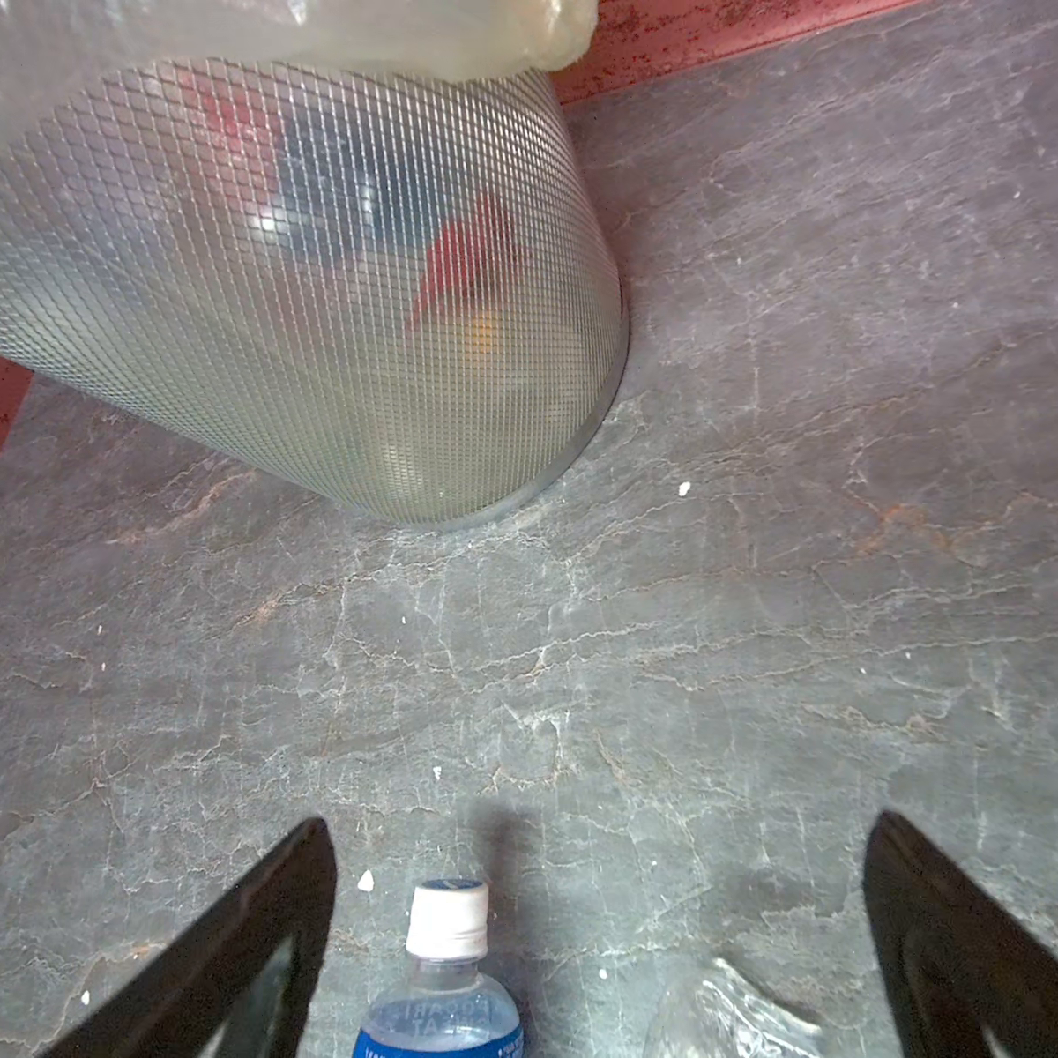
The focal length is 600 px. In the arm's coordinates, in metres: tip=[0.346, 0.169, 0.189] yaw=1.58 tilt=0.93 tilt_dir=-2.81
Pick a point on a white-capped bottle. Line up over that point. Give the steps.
White-capped bottle: at (451, 1011)
Spot straight below the gripper: (750, 810)
Error right in the picture ~ -0.107 m
Error up in the picture ~ -0.062 m
Picture right, in the arm's axes = (cos(yaw), sin(yaw)) = (cos(1.58), sin(1.58)) = (-0.009, 1.000)
Picture up, in the arm's axes = (-sin(yaw), cos(yaw)) = (-1.000, -0.009)
Move = error right * picture right + error up * picture up = -0.107 * (-0.009, 1.000) + (-0.062) * (-1.000, -0.009) = (0.063, -0.106) m
New position = tip + move = (0.346, 0.169) + (0.063, -0.106) = (0.409, 0.063) m
Distance to move = sqrt(0.063**2 + (-0.106)**2) = 0.123 m
Already lined up (within 0.02 m)? 0.123 >= 0.02, so no
